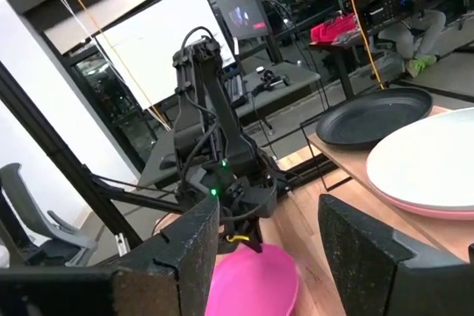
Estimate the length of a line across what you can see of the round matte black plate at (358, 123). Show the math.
Real size ≈ 19.0 cm
Edge pixels: (326, 142), (423, 91)
Size in the image = √((423 − 326)² + (142 − 91)²) = 110 px
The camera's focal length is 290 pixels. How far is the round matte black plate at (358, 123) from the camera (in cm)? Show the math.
Distance = focal length × real size ÷ size in the image = 290 × 19.0 ÷ 110 = 50.1 cm
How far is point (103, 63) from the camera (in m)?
3.260
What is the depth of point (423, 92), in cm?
49.2
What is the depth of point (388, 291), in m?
0.063
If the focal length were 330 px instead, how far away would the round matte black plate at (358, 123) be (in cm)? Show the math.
Distance = focal length × real size ÷ size in the image = 330 × 19.0 ÷ 110 = 57.0 cm
